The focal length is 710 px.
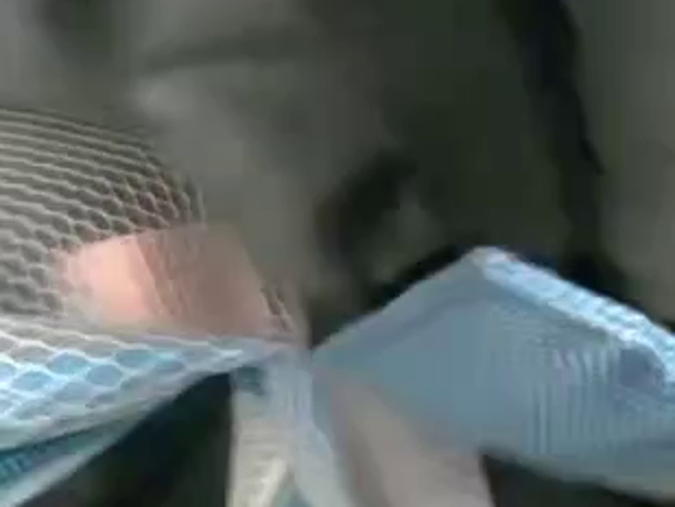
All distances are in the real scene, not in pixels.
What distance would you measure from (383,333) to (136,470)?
3.9cm

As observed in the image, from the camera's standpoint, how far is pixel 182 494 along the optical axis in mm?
72

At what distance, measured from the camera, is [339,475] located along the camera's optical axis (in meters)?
0.116

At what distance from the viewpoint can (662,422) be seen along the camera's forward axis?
0.219 ft

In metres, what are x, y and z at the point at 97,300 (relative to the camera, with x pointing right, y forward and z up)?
(-0.037, 0.109, -0.007)

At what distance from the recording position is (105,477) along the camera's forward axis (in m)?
0.068

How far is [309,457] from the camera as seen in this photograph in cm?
11.5

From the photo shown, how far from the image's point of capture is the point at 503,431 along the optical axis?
8.8 centimetres

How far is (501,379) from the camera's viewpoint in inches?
3.26

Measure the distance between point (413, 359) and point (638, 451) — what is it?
1.26 inches

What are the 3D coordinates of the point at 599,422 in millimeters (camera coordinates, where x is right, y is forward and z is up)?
(27, 73, -17)

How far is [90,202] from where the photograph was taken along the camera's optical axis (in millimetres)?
114

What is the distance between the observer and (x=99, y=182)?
116mm

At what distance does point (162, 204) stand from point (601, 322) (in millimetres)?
74

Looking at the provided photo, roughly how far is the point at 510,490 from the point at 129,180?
75mm

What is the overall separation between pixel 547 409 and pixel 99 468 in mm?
49

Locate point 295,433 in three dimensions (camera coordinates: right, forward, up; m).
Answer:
(-0.007, 0.114, -0.029)
